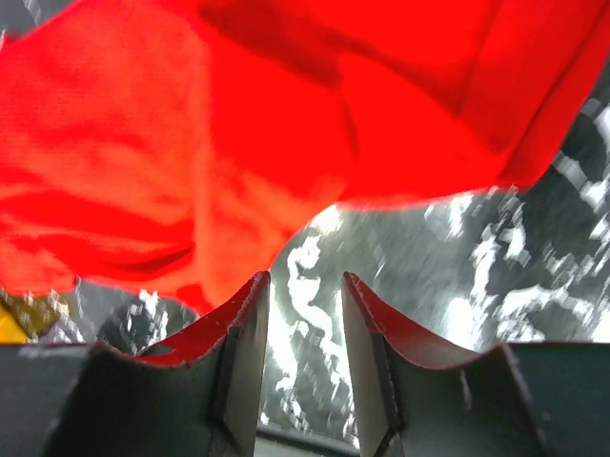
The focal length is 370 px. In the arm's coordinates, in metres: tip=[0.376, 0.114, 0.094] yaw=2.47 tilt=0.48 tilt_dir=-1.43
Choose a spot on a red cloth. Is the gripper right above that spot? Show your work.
Red cloth: pixel (176, 133)
Where the gripper would land: (347, 211)
Gap right in the picture ≈ -0.105 m
Gap up in the picture ≈ 0.031 m
Picture right, in the arm's axes = (cos(yaw), sin(yaw)) = (cos(2.47), sin(2.47)) = (-0.783, 0.622)
Picture up, in the arm's axes = (-sin(yaw), cos(yaw)) = (-0.622, -0.783)
Move = gap right × picture right + gap up × picture up = -0.105 × (-0.783, 0.622) + 0.031 × (-0.622, -0.783) = (0.063, -0.090) m
New position = tip + move = (0.376, 0.114) + (0.063, -0.090) = (0.439, 0.024) m
Distance to move = √(0.063² + (-0.090)²) = 0.110 m
Lined up (within 0.02 m)? 0.110 ≥ 0.02, so no
